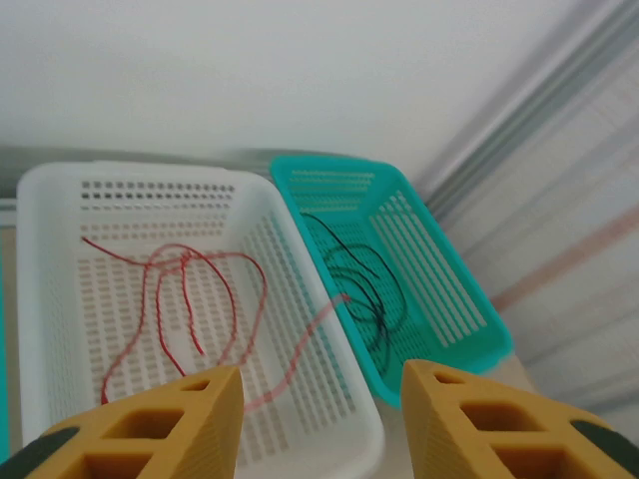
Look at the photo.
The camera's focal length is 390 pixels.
Is the spot at pixel (299, 259) or is the spot at pixel (594, 284) the farther one from the camera? the spot at pixel (594, 284)
how far away is the spot at pixel (146, 19) from the camera in this shot 15.2 inches
Which has the larger depth value, the spot at pixel (526, 303) or the spot at pixel (600, 75)? the spot at pixel (526, 303)
Distance between the spot at pixel (371, 181) and the spot at pixel (299, 259) please 10.8 inches
What is the distance between the camera and the spot at pixel (371, 181)? 26.1 inches
What depth would a depth sensor at the camera report for the spot at pixel (391, 192)? 26.3 inches
